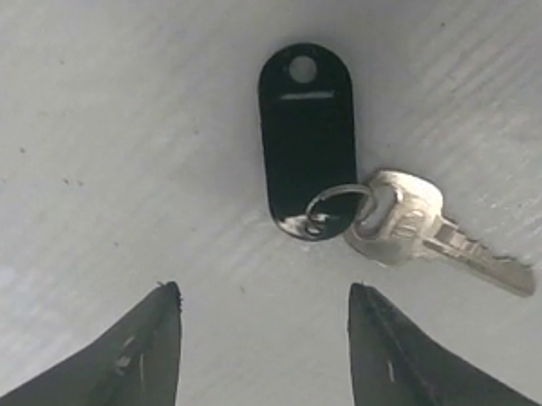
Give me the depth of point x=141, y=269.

0.186 meters

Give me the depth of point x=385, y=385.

0.107 meters

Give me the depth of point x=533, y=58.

0.158 meters

